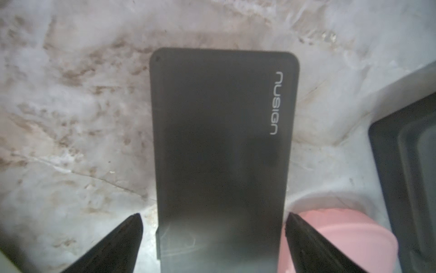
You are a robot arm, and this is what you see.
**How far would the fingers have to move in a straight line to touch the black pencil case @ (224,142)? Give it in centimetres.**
Roughly 5.2 centimetres

